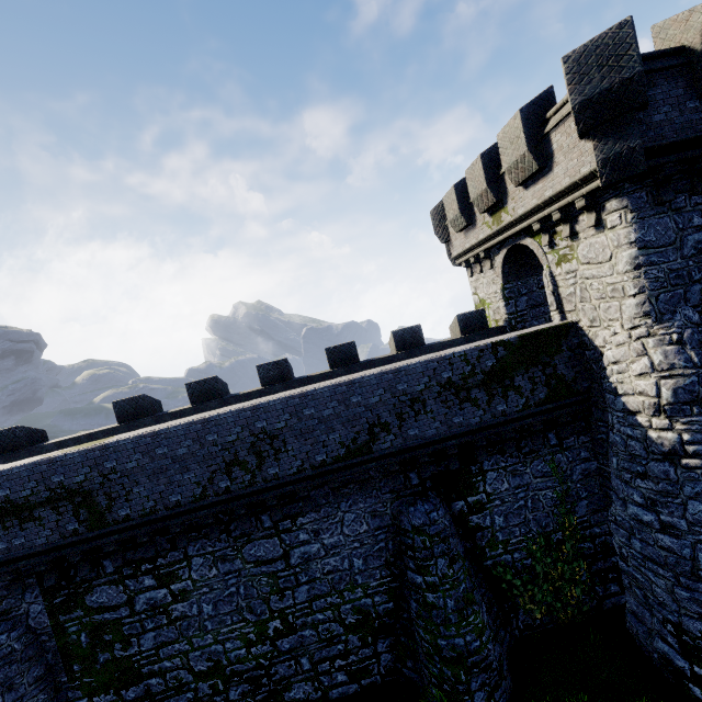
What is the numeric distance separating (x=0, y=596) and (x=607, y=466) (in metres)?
19.6

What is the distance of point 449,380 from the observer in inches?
441

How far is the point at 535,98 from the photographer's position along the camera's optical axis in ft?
33.9

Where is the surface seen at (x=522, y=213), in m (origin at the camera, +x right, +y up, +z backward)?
(5.85, 4.69, -11.97)

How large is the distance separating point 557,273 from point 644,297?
3.07 metres

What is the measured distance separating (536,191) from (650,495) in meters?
9.38

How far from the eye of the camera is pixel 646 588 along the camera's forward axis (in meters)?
10.3

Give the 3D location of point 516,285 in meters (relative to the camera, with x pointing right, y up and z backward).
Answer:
(7.16, 2.83, -15.23)

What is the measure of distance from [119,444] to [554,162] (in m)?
15.2

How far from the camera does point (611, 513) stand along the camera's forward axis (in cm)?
1113

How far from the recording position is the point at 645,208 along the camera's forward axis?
8.81m

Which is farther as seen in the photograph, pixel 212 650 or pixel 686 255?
pixel 212 650

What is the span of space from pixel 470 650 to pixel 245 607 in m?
6.98

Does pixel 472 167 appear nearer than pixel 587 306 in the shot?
No

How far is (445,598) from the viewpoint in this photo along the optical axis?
1045cm

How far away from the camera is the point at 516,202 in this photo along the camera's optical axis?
12266mm

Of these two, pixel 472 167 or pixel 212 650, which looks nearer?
pixel 212 650

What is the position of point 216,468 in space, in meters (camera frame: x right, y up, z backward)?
(-4.08, -3.58, -10.65)

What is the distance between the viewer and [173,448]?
10523 mm

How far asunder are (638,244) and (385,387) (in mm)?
7638

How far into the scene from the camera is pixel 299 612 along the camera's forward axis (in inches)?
453
